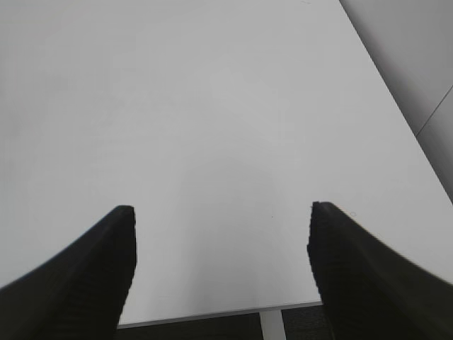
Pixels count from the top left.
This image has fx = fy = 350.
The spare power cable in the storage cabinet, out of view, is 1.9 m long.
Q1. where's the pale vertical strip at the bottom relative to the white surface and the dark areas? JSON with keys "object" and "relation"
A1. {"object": "pale vertical strip", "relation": "just below the near edge of the white surface, between two dark areas"}

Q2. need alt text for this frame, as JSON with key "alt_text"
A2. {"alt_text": "Wrist camera view of a bare white surface with two dark gripper fingers at the bottom corners"}

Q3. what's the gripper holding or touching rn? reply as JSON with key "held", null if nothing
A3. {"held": null}

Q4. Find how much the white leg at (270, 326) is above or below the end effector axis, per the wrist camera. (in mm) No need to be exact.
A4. Estimate: 206 millimetres down.

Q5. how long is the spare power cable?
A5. The spare power cable is 1.9 m long.

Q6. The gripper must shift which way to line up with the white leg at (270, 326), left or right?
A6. Right, as far as I can tell.

